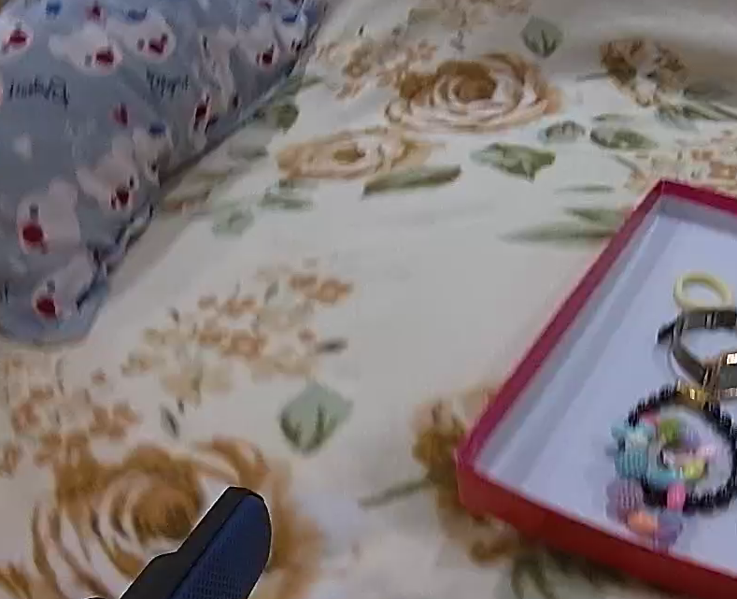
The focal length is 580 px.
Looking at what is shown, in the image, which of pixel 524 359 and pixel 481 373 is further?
pixel 481 373

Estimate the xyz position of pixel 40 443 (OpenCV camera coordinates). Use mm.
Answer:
(-218, 86, 323)

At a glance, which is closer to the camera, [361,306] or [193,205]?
[361,306]

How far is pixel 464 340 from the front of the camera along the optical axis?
320 millimetres

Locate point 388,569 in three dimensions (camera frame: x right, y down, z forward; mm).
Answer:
(4, 116, 232)

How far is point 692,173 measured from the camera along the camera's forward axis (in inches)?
17.72

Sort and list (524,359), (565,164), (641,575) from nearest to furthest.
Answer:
1. (641,575)
2. (524,359)
3. (565,164)

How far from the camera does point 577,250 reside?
359 millimetres

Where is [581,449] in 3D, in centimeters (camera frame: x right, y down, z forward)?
(9.1, 6.6, 23.3)

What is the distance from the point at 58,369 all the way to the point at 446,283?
0.941 ft

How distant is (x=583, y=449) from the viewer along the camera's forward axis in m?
0.233

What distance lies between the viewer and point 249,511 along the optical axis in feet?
0.350

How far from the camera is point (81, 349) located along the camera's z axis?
15.57 inches

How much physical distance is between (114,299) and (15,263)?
0.094m

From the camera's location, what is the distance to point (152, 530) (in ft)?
0.890

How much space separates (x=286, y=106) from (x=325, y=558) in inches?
21.94

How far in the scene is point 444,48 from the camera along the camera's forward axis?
0.614 meters

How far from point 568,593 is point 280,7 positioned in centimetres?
72.2

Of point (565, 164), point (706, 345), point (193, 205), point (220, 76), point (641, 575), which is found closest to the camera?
point (641, 575)

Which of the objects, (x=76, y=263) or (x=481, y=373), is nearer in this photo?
(x=481, y=373)

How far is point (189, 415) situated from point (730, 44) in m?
0.633

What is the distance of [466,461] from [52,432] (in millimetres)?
272

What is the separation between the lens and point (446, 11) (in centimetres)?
60.8
